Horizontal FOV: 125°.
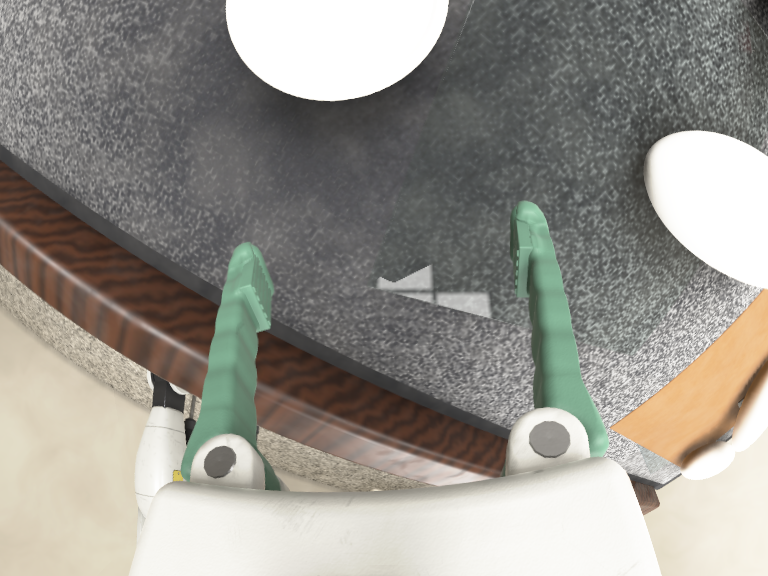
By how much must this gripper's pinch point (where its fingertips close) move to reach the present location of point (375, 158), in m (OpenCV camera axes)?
(-0.006, -0.060, 0.035)

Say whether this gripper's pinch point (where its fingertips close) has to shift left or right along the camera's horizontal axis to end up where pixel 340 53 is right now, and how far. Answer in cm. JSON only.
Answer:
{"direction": "left", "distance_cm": 2.1}

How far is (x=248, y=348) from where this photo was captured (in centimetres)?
13.0

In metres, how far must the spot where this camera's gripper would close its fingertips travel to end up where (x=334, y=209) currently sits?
0.072

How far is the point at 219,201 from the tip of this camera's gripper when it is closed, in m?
0.133

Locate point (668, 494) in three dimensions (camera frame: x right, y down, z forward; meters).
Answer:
(1.785, 1.295, 1.430)

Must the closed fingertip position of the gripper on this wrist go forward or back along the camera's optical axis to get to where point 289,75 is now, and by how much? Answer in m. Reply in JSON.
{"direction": "back", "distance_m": 0.034}

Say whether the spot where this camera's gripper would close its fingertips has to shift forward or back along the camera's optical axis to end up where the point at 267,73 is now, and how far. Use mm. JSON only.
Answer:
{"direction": "back", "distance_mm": 36}

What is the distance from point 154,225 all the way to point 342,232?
152 mm

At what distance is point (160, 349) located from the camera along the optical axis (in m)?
0.230

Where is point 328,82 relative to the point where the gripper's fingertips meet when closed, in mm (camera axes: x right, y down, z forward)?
(-27, -76, -31)

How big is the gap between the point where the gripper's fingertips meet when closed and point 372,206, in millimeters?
64

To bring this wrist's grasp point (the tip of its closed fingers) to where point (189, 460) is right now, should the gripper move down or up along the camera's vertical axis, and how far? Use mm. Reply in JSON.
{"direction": "down", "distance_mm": 66}

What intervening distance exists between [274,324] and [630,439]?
54.3 centimetres

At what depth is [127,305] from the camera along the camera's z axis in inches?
8.60

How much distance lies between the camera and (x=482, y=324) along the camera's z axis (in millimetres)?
287

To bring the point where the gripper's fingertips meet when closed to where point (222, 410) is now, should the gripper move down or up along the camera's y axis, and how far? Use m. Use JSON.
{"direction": "down", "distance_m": 0.056}

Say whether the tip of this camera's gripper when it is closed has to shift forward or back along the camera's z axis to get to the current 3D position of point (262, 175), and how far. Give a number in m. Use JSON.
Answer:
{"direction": "forward", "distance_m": 0.040}

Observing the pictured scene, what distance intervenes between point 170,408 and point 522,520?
817 millimetres

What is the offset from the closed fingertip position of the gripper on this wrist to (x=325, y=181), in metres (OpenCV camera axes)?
(-0.038, -0.048, 0.044)
